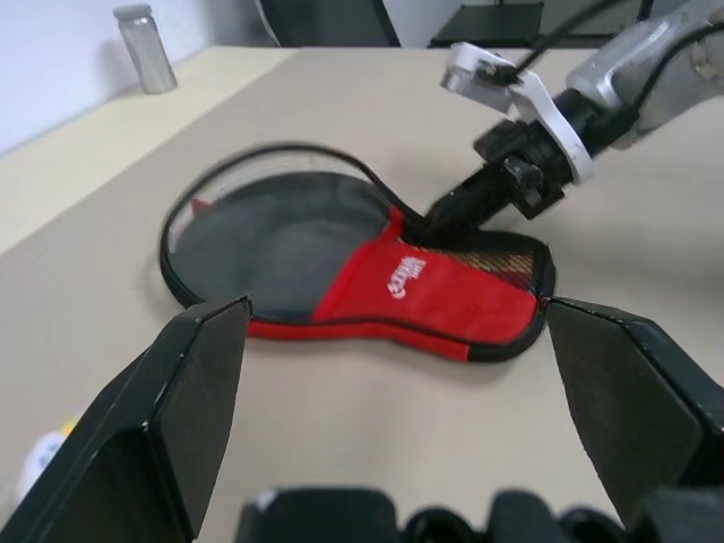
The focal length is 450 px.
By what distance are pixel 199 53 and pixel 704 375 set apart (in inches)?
37.81

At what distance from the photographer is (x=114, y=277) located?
342mm

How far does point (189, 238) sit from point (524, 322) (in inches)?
10.09

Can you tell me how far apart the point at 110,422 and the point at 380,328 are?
0.21m

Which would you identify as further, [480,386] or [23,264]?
[23,264]

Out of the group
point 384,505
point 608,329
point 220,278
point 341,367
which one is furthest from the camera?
point 220,278

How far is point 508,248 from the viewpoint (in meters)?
0.30

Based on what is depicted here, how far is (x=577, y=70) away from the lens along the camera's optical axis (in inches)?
11.17

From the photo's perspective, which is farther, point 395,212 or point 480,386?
point 395,212

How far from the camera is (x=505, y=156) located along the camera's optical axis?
0.923ft

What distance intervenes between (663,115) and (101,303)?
39.4 centimetres

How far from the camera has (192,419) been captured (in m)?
0.07

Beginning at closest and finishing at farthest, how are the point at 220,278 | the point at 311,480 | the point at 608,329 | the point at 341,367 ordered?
the point at 608,329, the point at 311,480, the point at 341,367, the point at 220,278

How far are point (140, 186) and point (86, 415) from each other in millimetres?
454

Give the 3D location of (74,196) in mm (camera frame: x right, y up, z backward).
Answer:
(-298, 79, -460)

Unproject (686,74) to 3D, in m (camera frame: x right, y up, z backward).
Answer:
(0.183, 0.112, -0.249)

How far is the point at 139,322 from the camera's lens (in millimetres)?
302

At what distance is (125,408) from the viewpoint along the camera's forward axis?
0.196ft

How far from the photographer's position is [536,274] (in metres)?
0.28

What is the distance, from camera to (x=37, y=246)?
1.295ft

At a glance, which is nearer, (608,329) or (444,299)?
(608,329)

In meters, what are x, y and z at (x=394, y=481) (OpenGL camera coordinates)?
(0.015, -0.097, -0.206)
